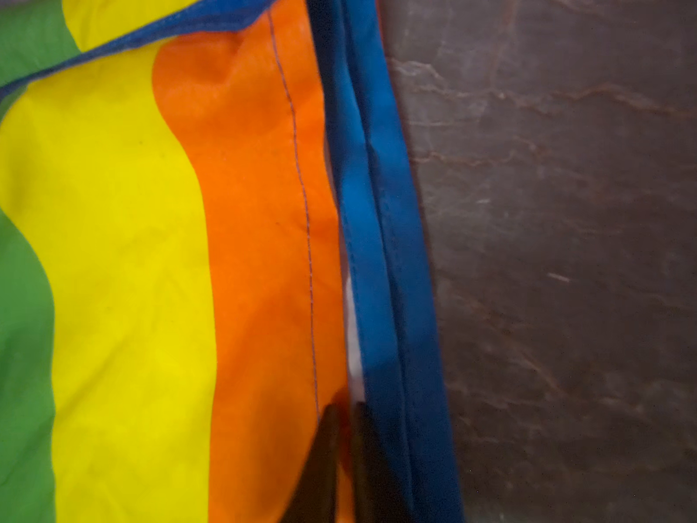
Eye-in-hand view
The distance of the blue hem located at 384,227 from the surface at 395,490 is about 0.07 m.
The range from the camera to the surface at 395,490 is 0.06 m.
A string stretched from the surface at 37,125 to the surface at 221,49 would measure 0.08 m.
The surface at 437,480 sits 0.09 m from the camera.
